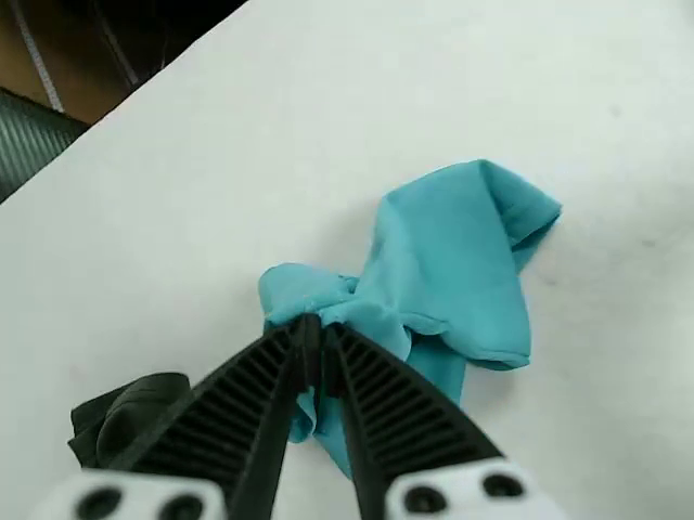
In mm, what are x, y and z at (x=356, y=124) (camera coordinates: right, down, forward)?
(7, -94, 336)

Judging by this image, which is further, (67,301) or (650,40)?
(67,301)

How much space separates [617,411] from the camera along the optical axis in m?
0.268

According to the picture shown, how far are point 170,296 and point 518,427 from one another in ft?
0.820

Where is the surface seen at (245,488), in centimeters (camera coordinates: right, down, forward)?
(-1.6, 3.7, 8.0)

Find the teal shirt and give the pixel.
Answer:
[455,260]

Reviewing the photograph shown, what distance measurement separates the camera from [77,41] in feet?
4.156

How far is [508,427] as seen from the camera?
28.2cm

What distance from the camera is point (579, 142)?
0.291m

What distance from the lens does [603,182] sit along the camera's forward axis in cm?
28.5

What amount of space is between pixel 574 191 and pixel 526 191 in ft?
0.140

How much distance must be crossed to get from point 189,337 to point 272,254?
86 mm

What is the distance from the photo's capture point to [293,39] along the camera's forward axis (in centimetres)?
36.1

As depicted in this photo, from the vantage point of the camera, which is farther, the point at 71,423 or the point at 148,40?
the point at 148,40

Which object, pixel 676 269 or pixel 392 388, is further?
pixel 676 269

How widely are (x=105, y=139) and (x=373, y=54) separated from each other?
0.746 ft

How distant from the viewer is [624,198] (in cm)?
28.0

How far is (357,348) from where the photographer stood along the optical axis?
4.70 inches
